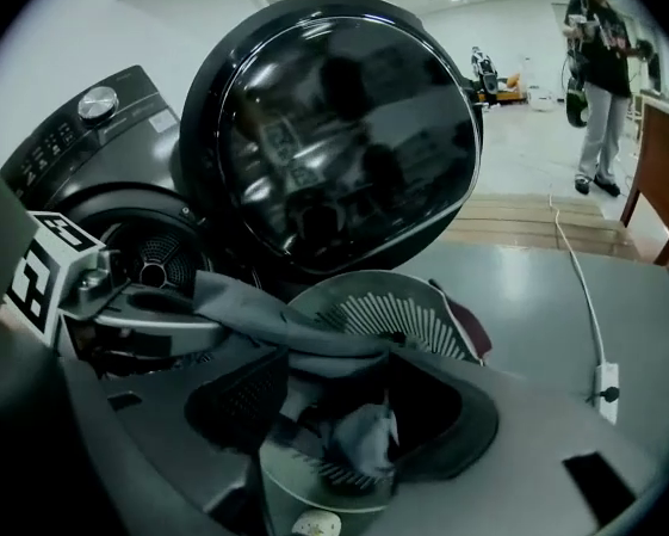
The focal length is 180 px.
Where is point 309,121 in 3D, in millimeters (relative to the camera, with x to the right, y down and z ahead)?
(-29, -168, 170)

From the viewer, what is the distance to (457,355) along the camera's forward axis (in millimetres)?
221

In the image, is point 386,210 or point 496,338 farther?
point 496,338

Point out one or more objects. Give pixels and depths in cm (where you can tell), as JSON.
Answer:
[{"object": "basket", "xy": [414, 314], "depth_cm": 31.2}, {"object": "person", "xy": [600, 68]}, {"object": "garment", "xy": [271, 319]}]

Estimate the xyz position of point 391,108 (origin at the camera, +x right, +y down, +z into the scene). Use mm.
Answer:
(69, -194, 168)

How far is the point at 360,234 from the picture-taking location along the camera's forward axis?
0.838 feet

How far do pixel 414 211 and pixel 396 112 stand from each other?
138mm

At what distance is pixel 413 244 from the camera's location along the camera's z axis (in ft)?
1.079

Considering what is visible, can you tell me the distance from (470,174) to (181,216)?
0.454 meters

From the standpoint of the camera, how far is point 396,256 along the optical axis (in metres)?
0.334

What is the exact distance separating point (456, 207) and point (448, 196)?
2.0 centimetres

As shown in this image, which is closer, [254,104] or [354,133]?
[254,104]

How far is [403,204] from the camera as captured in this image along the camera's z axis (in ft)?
0.822

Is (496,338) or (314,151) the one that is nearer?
(314,151)

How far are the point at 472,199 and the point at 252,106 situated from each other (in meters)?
1.197

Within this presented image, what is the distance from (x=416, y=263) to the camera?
612 mm

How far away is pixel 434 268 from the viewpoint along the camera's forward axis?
564mm

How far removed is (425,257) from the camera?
2.017 feet
